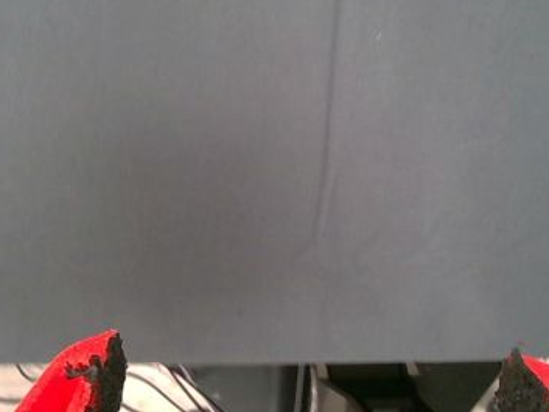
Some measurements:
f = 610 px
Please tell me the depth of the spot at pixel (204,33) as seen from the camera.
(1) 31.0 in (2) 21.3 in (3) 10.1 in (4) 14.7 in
(3)
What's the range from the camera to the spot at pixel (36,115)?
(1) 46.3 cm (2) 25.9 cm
(2)
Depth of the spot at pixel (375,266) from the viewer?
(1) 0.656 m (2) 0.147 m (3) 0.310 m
(3)
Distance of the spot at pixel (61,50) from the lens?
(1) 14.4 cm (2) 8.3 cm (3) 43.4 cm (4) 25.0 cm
(4)
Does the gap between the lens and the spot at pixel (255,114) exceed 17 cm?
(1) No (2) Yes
(2)
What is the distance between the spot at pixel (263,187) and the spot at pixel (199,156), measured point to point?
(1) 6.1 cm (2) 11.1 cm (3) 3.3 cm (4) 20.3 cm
(3)
